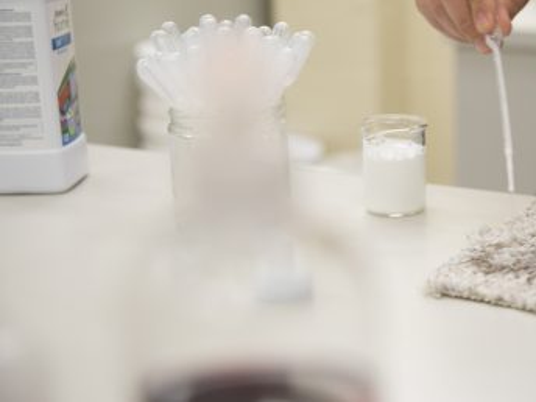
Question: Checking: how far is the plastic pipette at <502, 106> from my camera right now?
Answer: 117.7 centimetres

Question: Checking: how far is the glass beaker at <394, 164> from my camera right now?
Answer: 108.0 centimetres

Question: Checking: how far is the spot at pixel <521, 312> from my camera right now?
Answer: 92.4 centimetres

